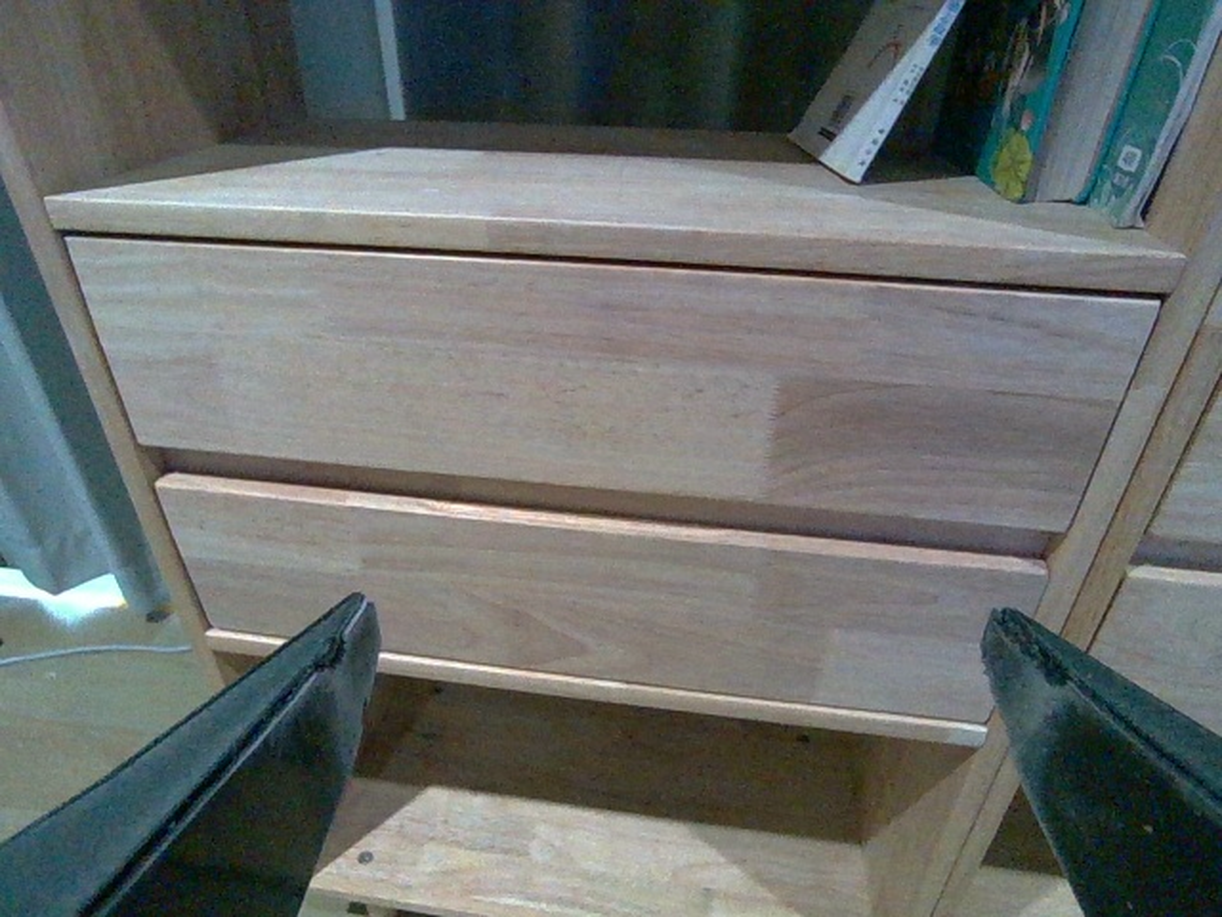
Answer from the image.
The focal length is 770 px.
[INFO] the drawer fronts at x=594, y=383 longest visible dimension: 21.9 in.
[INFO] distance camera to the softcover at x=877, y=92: 17.5 in.
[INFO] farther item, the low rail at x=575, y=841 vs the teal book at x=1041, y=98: The low rail.
